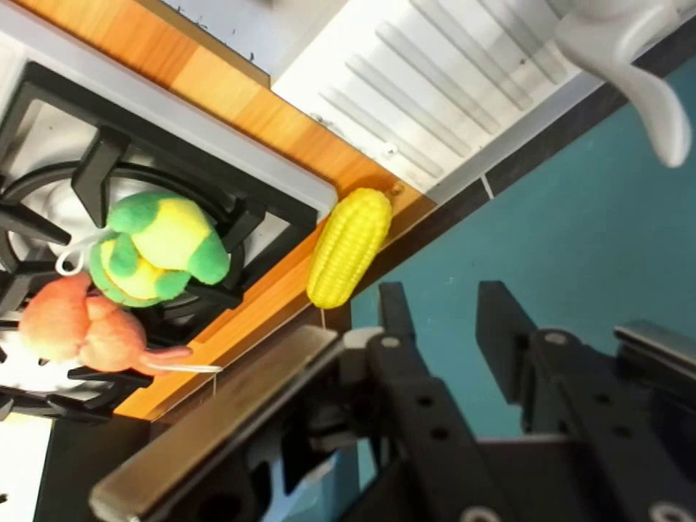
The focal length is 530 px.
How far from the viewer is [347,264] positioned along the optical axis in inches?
11.94

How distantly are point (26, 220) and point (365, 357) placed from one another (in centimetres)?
18.8

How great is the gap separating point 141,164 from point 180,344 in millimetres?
133

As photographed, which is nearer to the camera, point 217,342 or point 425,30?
point 425,30

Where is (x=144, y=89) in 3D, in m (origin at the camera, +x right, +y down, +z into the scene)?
(-0.082, -0.070, 0.218)

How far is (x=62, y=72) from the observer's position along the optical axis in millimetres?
204

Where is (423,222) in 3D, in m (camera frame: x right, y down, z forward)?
(0.043, -0.022, 0.301)

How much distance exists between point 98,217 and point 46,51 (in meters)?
0.069

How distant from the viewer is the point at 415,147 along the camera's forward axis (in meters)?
0.263

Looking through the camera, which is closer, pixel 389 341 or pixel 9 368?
pixel 389 341

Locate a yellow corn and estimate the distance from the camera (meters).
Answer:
(349,248), 0.293 meters

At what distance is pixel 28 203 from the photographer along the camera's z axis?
9.55 inches

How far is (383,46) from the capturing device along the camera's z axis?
0.730 ft

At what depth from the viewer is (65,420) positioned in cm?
42.3

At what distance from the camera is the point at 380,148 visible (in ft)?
0.857

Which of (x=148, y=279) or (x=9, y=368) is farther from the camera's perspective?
(x=9, y=368)

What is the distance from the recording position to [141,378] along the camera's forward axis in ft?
1.181

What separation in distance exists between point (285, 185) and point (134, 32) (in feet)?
0.289
